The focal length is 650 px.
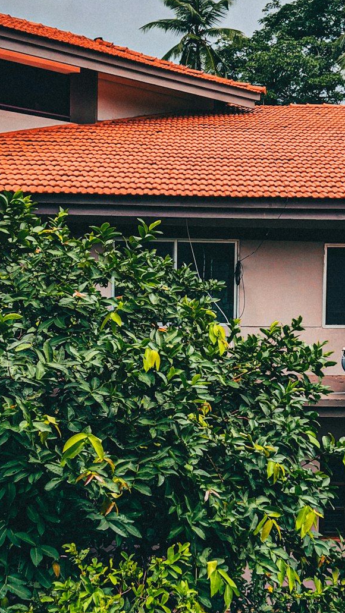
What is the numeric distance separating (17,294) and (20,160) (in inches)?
273

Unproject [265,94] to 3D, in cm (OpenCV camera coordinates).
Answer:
(386, -872, 2690)

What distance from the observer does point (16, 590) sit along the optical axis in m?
3.96

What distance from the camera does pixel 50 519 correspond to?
164 inches

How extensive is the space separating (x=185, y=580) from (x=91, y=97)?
40.2 feet

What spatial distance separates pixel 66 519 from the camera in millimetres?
4524

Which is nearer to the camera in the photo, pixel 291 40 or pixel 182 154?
pixel 182 154

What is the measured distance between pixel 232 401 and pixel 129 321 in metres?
1.11

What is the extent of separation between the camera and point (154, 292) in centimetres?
571

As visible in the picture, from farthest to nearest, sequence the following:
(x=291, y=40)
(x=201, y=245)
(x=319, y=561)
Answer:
(x=291, y=40) → (x=201, y=245) → (x=319, y=561)

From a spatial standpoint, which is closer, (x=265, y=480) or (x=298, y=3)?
(x=265, y=480)

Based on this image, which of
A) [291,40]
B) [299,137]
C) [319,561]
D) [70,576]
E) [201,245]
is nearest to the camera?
[70,576]

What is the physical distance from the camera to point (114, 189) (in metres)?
10.3

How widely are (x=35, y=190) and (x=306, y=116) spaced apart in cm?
835

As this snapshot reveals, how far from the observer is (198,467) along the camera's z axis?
16.0ft

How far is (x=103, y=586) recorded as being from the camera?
4.38 m

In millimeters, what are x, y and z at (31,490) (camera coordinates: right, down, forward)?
(-903, 1186, 4181)

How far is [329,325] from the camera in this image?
10.7 metres

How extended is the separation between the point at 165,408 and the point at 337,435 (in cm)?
645

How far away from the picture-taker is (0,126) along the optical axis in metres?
13.5

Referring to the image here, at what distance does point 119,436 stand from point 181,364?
730 millimetres

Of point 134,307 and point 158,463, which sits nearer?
point 158,463

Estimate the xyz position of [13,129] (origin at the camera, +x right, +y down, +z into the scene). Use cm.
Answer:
(-326, -363, 1372)
